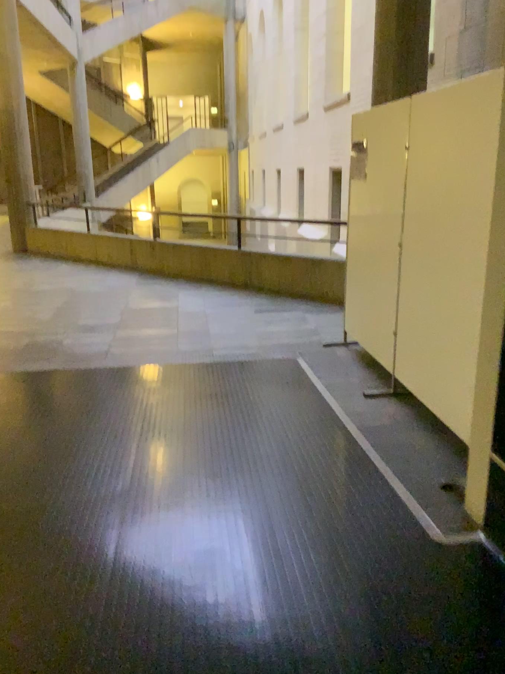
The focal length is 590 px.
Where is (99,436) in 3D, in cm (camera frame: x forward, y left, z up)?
(325, 84, -54)

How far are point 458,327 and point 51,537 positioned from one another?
2.19m

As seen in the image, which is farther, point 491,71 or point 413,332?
point 413,332

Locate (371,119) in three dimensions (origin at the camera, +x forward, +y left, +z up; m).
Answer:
(4.36, -0.88, 1.60)

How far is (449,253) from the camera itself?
318 centimetres

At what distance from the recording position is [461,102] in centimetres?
291

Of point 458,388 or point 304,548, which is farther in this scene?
point 458,388

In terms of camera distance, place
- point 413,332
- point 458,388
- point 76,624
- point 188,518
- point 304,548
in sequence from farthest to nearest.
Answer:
1. point 413,332
2. point 458,388
3. point 188,518
4. point 304,548
5. point 76,624

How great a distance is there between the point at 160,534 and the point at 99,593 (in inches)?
15.0

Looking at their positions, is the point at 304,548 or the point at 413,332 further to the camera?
the point at 413,332

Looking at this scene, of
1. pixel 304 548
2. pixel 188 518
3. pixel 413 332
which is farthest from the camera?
pixel 413 332

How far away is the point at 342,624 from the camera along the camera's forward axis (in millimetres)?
1796

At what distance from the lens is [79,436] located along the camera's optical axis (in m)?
3.25

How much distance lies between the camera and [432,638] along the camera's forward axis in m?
1.73

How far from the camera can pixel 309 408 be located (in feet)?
12.2

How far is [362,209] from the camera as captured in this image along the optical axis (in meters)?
4.55

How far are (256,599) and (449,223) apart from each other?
2156mm

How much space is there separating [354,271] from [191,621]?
135 inches

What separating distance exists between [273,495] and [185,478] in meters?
0.43

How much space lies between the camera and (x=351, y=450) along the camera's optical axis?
3.06m

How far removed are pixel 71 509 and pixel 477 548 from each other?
1.61m

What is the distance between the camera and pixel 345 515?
2.43m

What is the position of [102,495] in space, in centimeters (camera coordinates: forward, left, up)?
(261, 66, -69)
